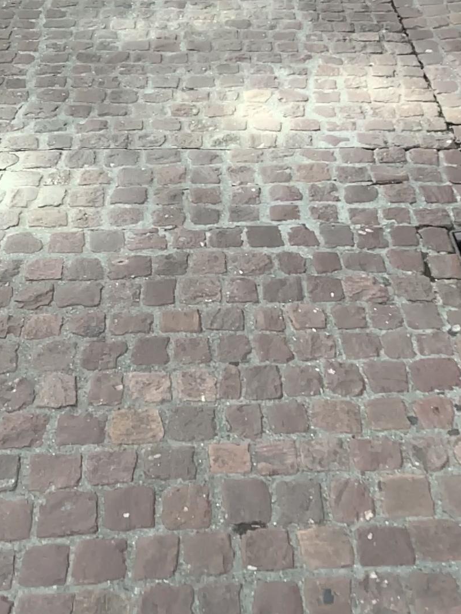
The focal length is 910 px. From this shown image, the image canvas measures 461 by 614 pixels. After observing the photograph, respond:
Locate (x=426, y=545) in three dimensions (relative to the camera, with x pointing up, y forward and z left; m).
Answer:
(-0.43, 1.68, -0.36)

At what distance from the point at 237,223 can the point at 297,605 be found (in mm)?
1151

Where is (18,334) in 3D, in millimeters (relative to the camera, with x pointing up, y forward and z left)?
(-62, 2122, 486)

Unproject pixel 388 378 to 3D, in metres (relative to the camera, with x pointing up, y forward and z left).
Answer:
(-0.16, 2.03, -0.35)

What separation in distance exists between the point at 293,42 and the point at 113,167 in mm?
1103

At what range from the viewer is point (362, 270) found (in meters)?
2.33

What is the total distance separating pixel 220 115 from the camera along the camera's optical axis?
2.94m

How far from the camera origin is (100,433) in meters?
1.89

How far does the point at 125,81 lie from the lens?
3.12 m

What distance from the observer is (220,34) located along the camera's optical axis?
3455 millimetres

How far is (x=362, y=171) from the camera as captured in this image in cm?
269

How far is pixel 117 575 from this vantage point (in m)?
1.64

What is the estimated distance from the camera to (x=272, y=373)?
2034mm

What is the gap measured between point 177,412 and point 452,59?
197 cm

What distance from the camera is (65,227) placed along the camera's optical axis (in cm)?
245

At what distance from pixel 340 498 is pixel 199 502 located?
0.27 meters
